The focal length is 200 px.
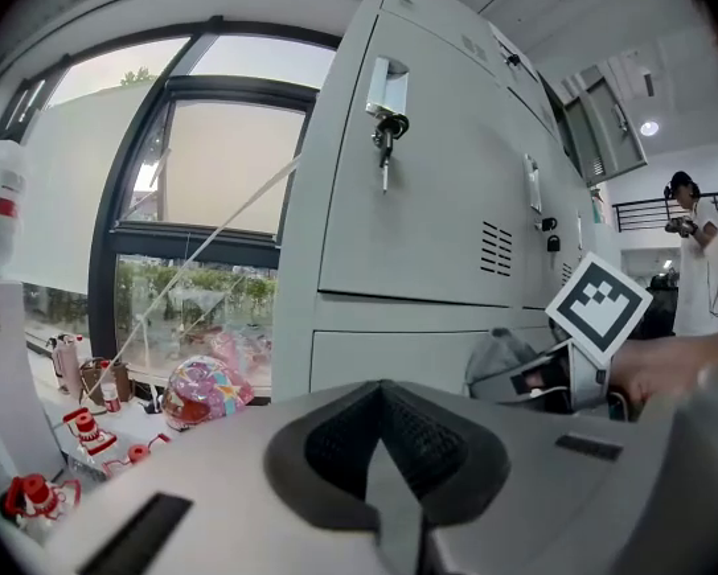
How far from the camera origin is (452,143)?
0.610 ft

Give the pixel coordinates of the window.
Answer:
(204, 173)

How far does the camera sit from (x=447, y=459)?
5.5 centimetres

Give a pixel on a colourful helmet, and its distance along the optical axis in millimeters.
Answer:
(204, 390), 535 millimeters

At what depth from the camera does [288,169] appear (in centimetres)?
52.9

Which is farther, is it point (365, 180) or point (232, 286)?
point (232, 286)

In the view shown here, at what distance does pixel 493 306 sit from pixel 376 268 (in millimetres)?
171

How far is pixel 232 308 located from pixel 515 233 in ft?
3.476

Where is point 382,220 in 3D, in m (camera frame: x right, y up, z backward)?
(0.020, 0.057, -0.163)

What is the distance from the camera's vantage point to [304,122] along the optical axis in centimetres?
84.0

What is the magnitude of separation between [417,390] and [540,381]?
0.479 ft

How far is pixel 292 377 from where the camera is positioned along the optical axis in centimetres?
15.0

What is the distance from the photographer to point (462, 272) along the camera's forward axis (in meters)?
0.196

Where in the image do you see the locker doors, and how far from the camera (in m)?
(415,200), 0.172 m

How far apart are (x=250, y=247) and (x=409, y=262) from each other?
78.3 cm

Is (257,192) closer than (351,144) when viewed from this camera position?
No

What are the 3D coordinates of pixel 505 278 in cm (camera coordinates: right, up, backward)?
(19.5, 1.2, -22.5)

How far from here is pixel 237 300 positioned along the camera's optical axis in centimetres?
87.0

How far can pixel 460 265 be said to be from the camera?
0.639 ft

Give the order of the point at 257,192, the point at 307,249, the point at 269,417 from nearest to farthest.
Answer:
the point at 269,417 < the point at 307,249 < the point at 257,192
